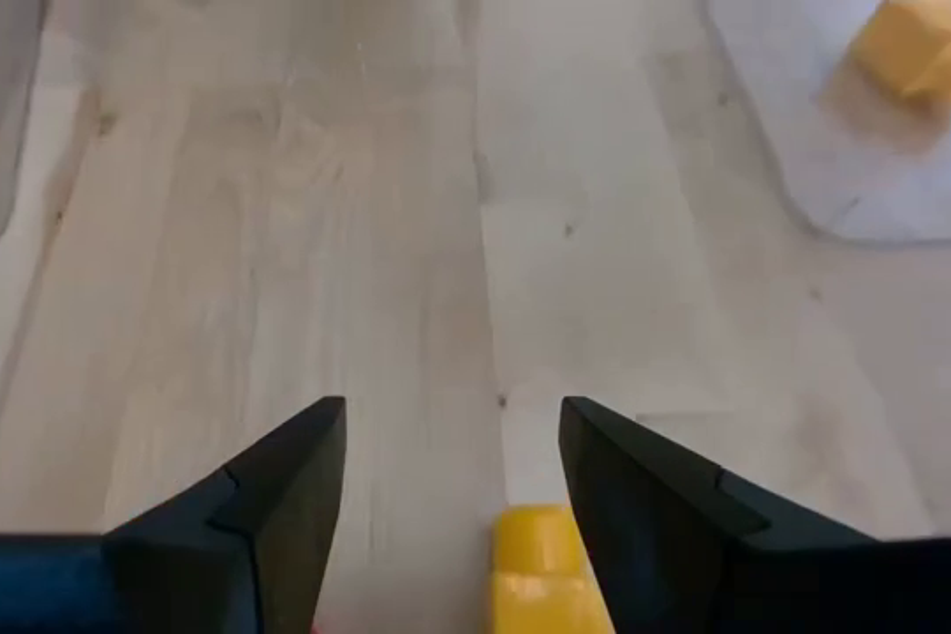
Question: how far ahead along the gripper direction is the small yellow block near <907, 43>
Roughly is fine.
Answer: About 8 inches

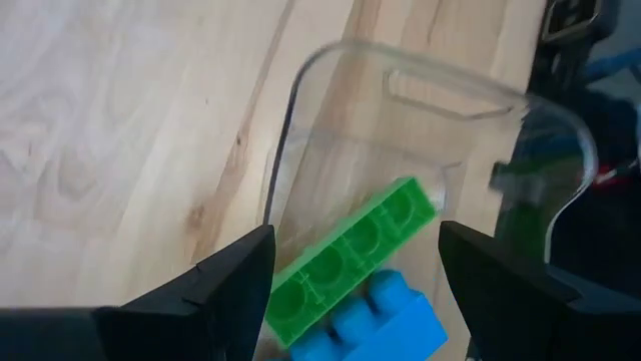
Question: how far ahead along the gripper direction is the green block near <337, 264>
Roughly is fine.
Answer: About 3 inches

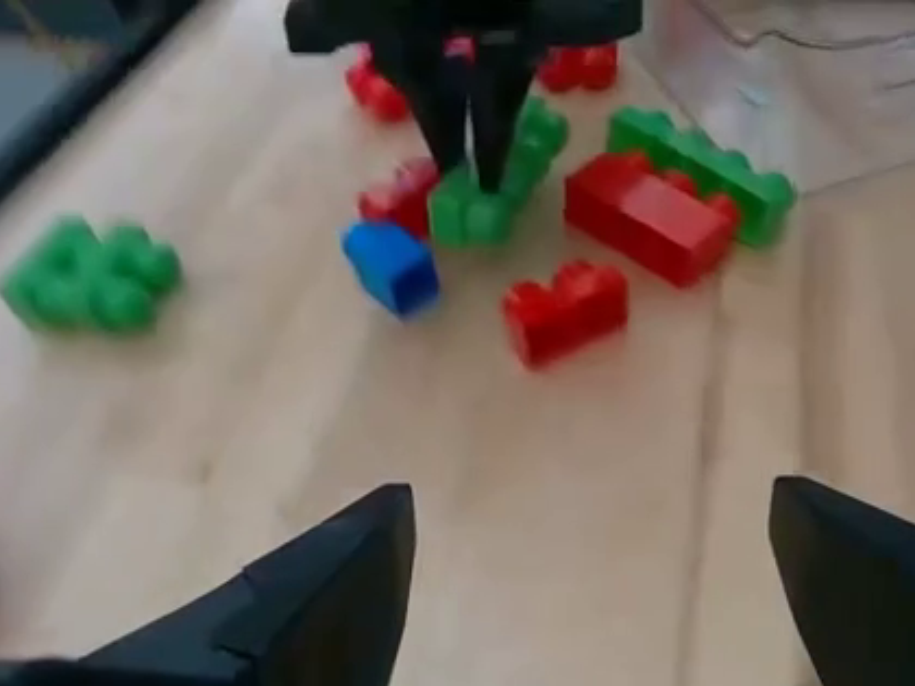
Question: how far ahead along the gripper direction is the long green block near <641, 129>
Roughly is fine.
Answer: About 15 inches

